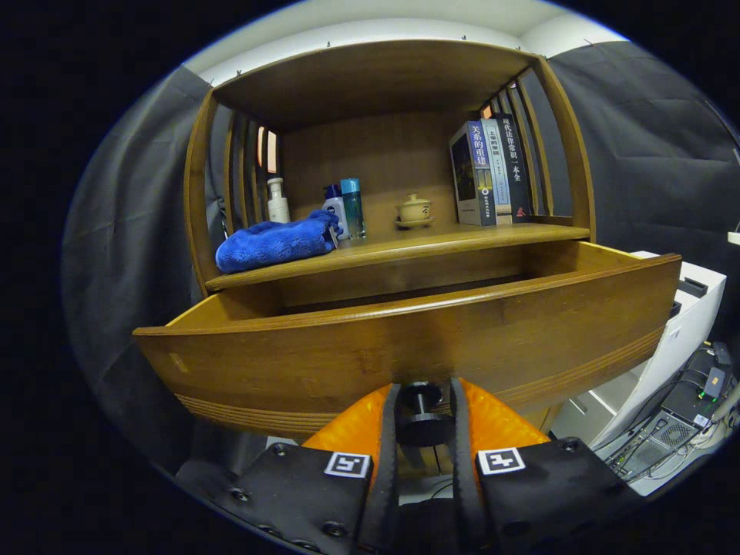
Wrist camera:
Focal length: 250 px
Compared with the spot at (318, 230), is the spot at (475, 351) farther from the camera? no
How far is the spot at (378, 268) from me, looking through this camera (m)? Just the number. 0.461
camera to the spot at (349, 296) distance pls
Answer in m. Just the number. 0.479
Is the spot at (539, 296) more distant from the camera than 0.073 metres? yes
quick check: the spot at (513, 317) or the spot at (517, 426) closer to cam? spot at (517, 426)
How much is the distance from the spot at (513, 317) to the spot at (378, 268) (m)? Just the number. 0.343
